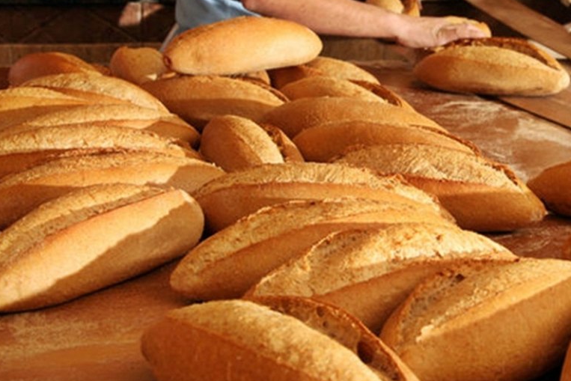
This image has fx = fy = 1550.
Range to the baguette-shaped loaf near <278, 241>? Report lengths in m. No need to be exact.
~1.42 m
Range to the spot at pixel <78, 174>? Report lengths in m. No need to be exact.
~1.60 m
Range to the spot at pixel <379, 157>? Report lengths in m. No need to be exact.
~1.68 m
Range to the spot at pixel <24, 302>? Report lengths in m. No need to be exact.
~1.40 m
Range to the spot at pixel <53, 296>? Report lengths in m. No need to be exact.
~1.41 m
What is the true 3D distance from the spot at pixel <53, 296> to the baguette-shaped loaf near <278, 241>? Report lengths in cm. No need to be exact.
~21 cm
